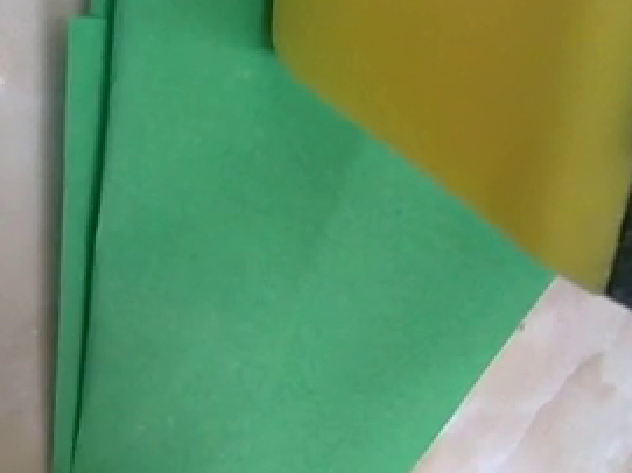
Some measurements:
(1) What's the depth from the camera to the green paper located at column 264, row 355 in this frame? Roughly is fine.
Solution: 0.10 m
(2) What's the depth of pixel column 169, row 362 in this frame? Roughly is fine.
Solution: 0.09 m
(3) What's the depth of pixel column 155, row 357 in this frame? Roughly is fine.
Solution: 0.09 m
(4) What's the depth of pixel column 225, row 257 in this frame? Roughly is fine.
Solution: 0.09 m
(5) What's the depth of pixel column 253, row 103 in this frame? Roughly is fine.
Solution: 0.09 m
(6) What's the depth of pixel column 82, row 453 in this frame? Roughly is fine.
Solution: 0.08 m
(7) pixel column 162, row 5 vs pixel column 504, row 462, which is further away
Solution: pixel column 504, row 462
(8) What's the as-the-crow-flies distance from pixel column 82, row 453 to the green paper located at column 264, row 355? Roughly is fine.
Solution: 0.02 m
